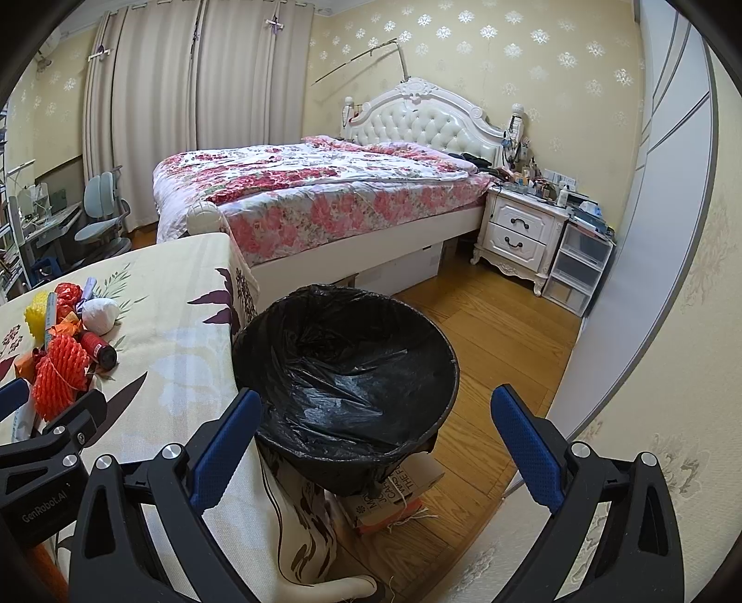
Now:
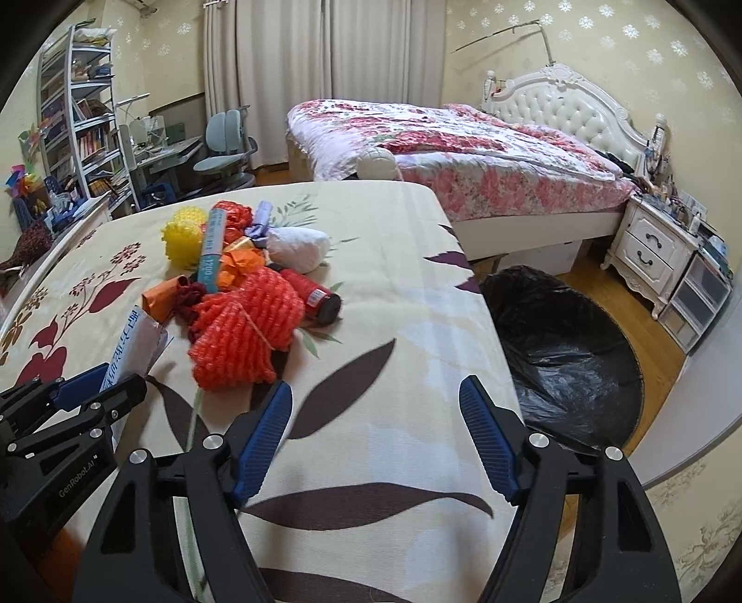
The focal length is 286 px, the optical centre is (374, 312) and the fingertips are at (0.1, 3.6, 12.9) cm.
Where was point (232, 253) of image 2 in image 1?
[58, 326]
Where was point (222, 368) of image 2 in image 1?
[45, 400]
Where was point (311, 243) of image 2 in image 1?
[101, 309]
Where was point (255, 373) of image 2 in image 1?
[63, 403]
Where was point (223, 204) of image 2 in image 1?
[61, 286]
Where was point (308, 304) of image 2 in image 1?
[93, 355]
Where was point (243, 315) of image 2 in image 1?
[50, 365]
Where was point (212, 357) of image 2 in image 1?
[39, 393]
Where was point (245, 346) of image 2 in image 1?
[53, 384]
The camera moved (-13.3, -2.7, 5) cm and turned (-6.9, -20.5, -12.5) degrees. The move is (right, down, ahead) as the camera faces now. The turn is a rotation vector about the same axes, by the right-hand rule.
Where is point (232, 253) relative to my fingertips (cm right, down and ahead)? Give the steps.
Same point in image 1: (58, 326)
Lens distortion: too large to triangulate
Depth ~ 18.3 cm
Right of the camera ~ -10.1 cm
Down from the camera ~ -4.2 cm
From the fingertips = (right, down, depth) - fingertips = (-10.1, -4.2, 18.3) - (0.1, 3.6, 12.9) = (-10.2, -7.8, 5.4) cm
Is that point where the fingertips would close? no
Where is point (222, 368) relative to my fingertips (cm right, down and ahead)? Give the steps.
Same point in image 1: (45, 400)
Lens distortion: too large to triangulate
Depth ~ 13.0 cm
Right of the camera ~ -7.8 cm
Down from the camera ~ 2.9 cm
From the fingertips = (right, down, depth) - fingertips = (-7.8, 2.9, 13.0) - (0.1, 3.6, 12.9) = (-7.9, -0.7, 0.1) cm
Is that point where the fingertips would close? no
